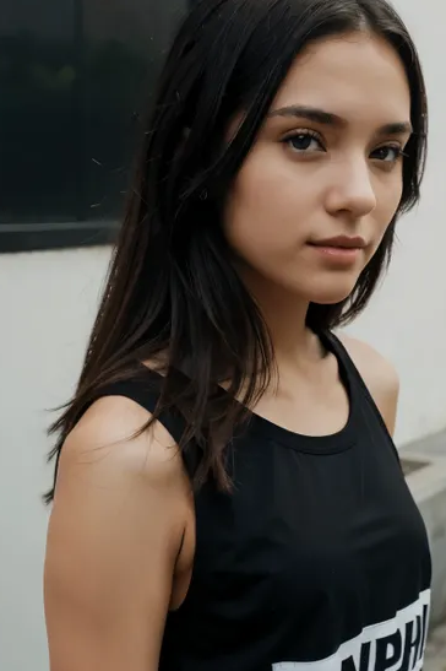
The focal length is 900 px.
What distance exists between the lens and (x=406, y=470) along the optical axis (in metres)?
4.25

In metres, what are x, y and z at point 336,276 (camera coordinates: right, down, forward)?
(0.15, -0.08, 1.22)

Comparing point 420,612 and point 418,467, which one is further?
point 418,467

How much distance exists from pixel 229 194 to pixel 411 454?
3.56 metres

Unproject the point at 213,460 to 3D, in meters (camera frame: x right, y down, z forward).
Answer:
(-0.01, 0.15, 1.11)

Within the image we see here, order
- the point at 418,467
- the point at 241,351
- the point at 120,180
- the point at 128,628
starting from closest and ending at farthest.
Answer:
the point at 128,628, the point at 241,351, the point at 120,180, the point at 418,467

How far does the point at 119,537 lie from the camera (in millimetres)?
1041

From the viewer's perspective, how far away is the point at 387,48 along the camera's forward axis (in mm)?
1238

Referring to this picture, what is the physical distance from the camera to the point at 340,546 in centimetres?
118

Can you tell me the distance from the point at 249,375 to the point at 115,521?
0.32m

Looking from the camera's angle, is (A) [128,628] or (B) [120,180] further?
(B) [120,180]

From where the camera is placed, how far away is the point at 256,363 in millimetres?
1277

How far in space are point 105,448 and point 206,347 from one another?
22cm

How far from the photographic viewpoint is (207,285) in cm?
125

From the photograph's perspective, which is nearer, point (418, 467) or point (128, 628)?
point (128, 628)

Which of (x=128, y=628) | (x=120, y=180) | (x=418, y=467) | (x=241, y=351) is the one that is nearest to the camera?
(x=128, y=628)

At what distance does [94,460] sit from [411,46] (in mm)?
740

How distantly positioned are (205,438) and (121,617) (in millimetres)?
236

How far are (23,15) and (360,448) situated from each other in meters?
1.53

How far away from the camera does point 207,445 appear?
112 cm

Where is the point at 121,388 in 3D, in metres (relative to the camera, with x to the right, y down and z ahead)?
(-0.13, 0.07, 1.13)

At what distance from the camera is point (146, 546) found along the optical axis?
1052mm

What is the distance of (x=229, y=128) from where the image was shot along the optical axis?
1196mm
